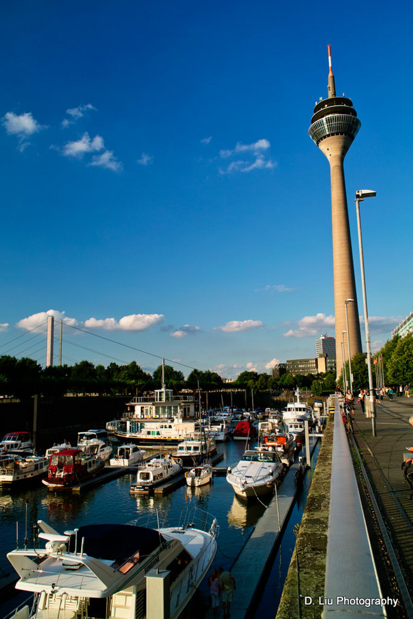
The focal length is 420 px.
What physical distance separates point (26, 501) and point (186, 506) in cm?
1178

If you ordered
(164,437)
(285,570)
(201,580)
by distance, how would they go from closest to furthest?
(201,580) → (285,570) → (164,437)

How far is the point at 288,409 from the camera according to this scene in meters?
73.8

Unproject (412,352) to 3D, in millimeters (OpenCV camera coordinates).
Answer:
(31054, 6501, 63375)

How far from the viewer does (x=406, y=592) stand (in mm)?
5453

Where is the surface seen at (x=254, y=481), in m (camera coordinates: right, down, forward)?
(3.03, 10.90, 26.62)

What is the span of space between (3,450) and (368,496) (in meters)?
41.7

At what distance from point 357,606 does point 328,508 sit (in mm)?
4715

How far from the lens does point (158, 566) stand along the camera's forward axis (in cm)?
1070

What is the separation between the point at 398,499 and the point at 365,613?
8094 mm

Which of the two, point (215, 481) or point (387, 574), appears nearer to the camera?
point (387, 574)

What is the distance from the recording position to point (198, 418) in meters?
62.3

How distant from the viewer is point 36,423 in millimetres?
49594

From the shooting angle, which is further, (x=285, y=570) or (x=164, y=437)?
(x=164, y=437)

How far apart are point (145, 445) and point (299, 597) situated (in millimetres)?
53393

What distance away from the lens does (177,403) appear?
61.3m

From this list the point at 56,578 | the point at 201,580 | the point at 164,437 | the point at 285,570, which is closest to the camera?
the point at 56,578

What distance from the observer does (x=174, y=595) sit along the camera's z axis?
11.8 m

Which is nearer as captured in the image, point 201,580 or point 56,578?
point 56,578

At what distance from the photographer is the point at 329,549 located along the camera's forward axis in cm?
485

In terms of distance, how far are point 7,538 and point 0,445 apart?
26.5 metres

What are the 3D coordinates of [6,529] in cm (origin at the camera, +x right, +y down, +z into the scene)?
(-1155, 1271, 2422)

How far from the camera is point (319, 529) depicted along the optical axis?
7.04 metres
